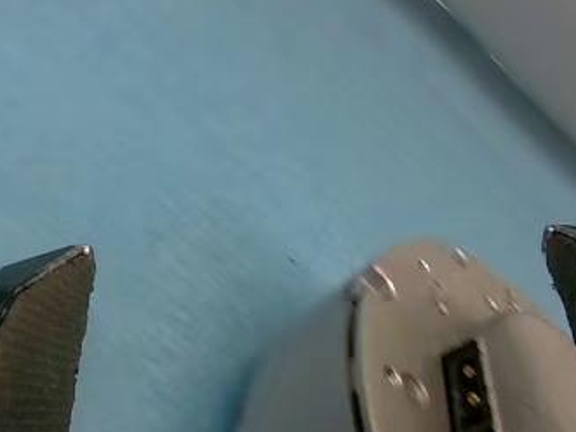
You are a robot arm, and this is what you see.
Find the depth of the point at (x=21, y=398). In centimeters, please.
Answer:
7.6 cm
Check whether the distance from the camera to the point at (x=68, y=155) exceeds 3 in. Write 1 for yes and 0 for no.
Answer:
1
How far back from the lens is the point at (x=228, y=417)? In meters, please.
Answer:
0.142 m
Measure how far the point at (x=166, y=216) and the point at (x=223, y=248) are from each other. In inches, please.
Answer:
0.7 in
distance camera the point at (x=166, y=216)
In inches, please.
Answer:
6.3 in
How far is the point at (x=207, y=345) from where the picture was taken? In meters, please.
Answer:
0.147 m
